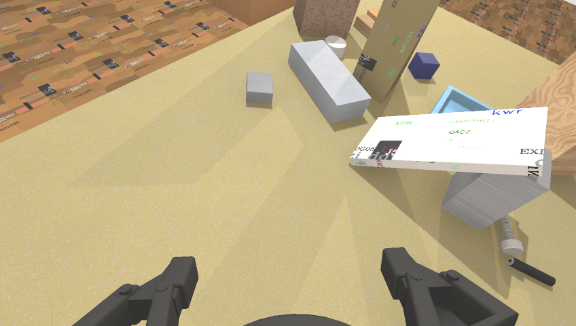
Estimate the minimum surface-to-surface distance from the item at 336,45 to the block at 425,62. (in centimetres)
11.9

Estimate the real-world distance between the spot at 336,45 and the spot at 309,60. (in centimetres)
8.6

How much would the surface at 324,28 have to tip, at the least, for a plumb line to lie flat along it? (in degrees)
0

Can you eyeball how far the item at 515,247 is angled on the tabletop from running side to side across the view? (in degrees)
77

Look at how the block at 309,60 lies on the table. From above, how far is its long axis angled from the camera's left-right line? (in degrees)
65

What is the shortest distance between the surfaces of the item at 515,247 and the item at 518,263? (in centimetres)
0.5

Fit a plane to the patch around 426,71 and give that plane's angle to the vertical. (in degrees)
0

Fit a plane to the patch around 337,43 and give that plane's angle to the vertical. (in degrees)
89

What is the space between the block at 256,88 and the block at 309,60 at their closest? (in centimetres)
4.9

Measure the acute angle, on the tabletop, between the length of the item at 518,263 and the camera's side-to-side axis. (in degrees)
27

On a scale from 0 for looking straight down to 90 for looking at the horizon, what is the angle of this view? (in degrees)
37

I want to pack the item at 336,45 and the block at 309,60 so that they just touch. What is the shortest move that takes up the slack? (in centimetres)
1.7

